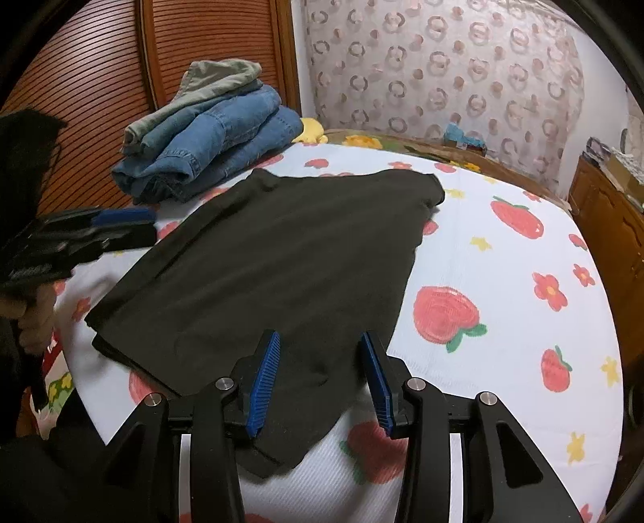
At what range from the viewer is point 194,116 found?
239 millimetres

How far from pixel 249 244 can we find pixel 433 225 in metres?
0.161

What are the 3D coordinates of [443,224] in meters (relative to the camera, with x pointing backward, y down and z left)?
(-0.211, -0.053, -0.119)

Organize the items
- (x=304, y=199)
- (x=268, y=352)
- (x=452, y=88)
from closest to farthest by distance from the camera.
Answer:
(x=268, y=352) < (x=304, y=199) < (x=452, y=88)

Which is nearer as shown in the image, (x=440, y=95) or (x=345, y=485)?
(x=345, y=485)

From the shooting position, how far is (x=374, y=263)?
17.5 centimetres

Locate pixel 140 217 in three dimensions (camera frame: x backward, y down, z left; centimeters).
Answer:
(-14.1, -4.4, 11.9)

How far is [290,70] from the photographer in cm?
94.0

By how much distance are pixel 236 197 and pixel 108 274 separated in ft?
0.550

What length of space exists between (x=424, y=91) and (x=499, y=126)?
0.594 m

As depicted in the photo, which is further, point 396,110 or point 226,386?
point 396,110

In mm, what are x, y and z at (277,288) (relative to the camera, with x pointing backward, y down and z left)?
(-167, 5, 25)

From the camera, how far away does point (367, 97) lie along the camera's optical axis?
5.091 feet

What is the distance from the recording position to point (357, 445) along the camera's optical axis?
105 mm

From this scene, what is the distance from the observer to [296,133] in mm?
381

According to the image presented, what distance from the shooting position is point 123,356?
0.142 meters

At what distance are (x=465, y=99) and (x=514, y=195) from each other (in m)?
1.688

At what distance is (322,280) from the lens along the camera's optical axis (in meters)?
0.167

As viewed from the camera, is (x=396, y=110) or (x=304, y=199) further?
(x=396, y=110)

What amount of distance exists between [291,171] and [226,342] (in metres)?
0.248

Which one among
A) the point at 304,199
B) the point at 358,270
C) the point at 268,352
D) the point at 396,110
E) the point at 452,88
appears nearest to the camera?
the point at 268,352

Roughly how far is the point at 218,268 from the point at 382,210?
14.8 cm

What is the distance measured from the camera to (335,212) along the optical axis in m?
0.221
